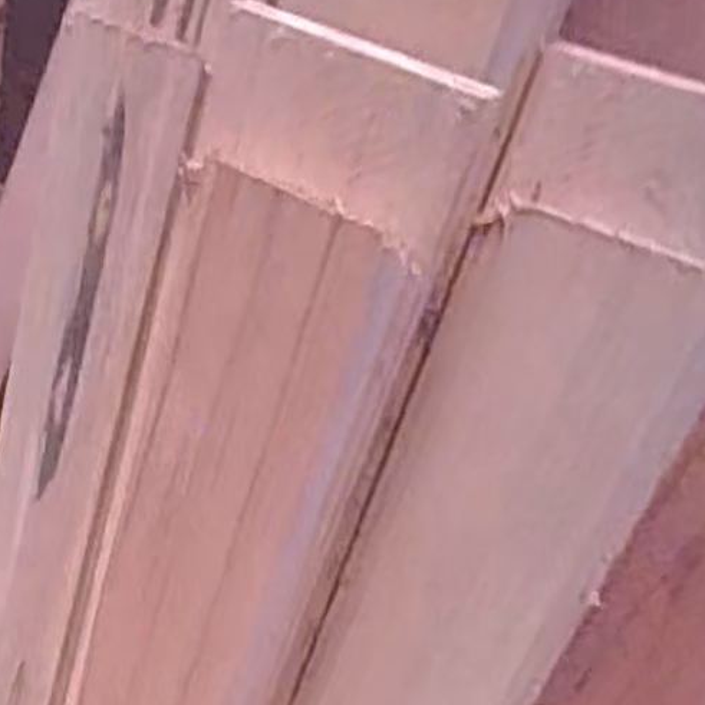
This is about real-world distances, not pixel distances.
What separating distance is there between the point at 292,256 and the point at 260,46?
0.054 m

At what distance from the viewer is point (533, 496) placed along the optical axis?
1.074ft

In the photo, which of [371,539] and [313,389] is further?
[371,539]

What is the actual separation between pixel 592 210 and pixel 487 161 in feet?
0.101

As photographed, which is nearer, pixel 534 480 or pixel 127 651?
pixel 534 480

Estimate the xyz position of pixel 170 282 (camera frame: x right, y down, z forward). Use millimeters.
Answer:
(-55, -21, 329)

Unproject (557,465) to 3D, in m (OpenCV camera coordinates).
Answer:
(0.057, 0.033, 0.321)

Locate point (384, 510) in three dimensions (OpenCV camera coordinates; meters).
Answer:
(0.010, 0.051, 0.348)

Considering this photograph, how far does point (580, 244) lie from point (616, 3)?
0.208 feet

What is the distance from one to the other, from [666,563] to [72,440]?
0.218 m

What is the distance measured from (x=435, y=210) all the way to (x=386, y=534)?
4.41 inches

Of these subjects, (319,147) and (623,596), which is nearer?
(319,147)

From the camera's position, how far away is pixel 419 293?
30.0 cm

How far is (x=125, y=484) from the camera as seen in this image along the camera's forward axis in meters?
0.356

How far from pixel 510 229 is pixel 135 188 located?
0.134 m

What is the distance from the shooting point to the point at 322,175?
30.0 cm

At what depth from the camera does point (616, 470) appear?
0.318m

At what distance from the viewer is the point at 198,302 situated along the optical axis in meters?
0.313

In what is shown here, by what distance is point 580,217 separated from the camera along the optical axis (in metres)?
0.303

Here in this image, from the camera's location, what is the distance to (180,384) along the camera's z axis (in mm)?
326

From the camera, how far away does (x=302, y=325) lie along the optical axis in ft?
0.986

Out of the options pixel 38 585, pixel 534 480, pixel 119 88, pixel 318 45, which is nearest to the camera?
pixel 318 45

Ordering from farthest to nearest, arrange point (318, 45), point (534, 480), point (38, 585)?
point (38, 585) → point (534, 480) → point (318, 45)
